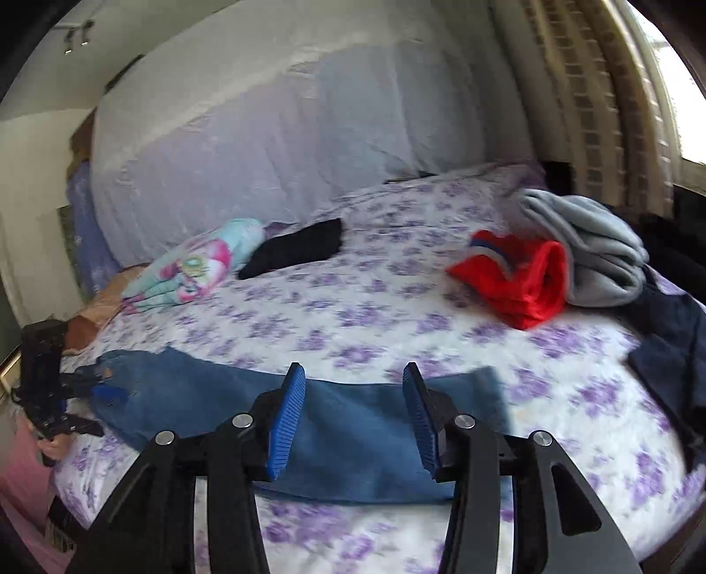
<question>What's the 3D distance the spot at pixel x=373, y=442 to the spot at pixel x=377, y=177, in cm? Just the number.</question>
<answer>77.6</answer>
<question>How much more distant than the spot at pixel x=534, y=218 is the spot at pixel x=377, y=177, in cm? Just the number.</question>
<answer>52.7</answer>
<question>Taking depth into account, what's the distance between the spot at pixel x=529, y=413 and the spot at pixel x=346, y=530, in cm? Just the number.</question>
<answer>16.4</answer>
<question>Distance from the spot at pixel x=470, y=382 to the spot at pixel x=347, y=272, in cm? Just the number.</question>
<answer>38.7</answer>
<question>Depth estimate for the spot at pixel x=373, y=442, please. [cm] Just the number.</question>
<answer>18.3</answer>
